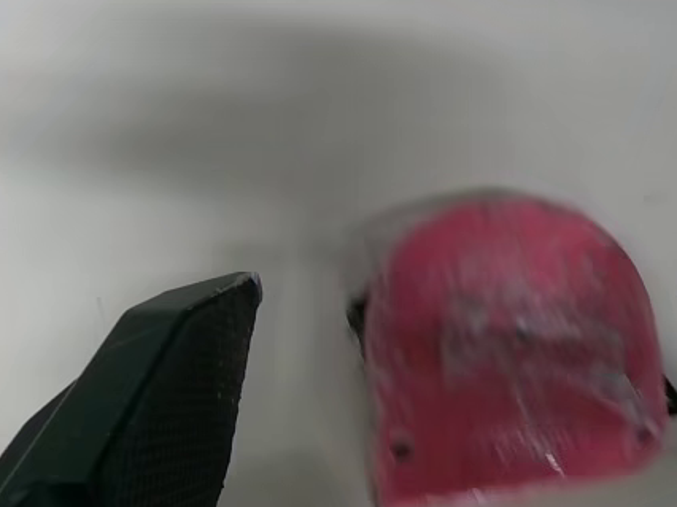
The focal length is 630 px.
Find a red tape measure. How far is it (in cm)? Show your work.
Location: (510, 344)
Edges: (476, 200), (529, 487)
Span in pixels = sqrt((529 - 476)**2 + (487 - 200)**2) = 292 px
True span ~ 5.0 cm
Depth = focal length * true span / span in pixels = 630 * 5.0 / 292 = 10.8 cm
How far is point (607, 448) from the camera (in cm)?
9.8
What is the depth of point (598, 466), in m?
0.098
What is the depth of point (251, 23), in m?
0.139
